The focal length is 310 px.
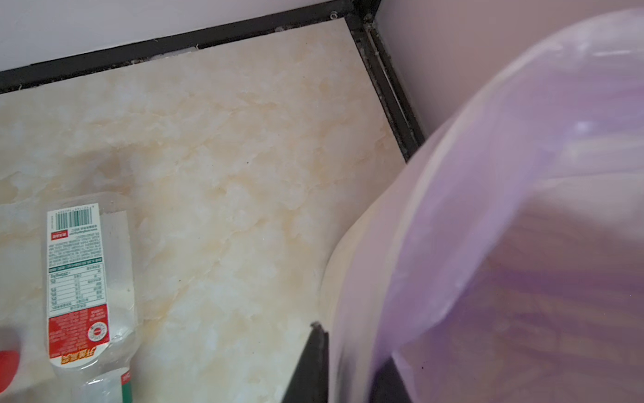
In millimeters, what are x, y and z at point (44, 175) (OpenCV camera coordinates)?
(-288, -28, 344)

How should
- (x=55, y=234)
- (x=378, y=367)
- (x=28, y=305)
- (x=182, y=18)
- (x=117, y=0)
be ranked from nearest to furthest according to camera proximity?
(x=378, y=367)
(x=55, y=234)
(x=28, y=305)
(x=117, y=0)
(x=182, y=18)

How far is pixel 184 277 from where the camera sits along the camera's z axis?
0.346m

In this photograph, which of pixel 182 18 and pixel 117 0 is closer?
pixel 117 0

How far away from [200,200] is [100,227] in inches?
3.68

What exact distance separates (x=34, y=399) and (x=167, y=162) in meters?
0.225

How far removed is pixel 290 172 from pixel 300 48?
16.3 cm

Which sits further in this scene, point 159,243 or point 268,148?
point 268,148

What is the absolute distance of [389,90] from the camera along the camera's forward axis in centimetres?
42.8

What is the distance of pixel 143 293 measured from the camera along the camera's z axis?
0.340 m

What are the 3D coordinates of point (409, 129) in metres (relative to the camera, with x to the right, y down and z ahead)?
(0.124, -0.097, 0.425)

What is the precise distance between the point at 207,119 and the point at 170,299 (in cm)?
18.8

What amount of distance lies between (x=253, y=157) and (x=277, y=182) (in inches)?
1.54

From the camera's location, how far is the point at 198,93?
0.378 m

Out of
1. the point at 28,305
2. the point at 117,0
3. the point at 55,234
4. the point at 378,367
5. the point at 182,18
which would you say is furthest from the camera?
the point at 182,18

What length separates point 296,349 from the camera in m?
0.350

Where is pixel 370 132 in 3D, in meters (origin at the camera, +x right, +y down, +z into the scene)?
(0.064, -0.086, 0.400)

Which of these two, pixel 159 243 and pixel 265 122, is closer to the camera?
pixel 159 243

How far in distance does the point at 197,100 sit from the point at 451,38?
0.311 m

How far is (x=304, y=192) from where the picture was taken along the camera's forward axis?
37.6cm

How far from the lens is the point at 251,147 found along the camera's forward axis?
37.6cm

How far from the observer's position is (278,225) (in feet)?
1.201

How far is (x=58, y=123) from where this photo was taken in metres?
0.353
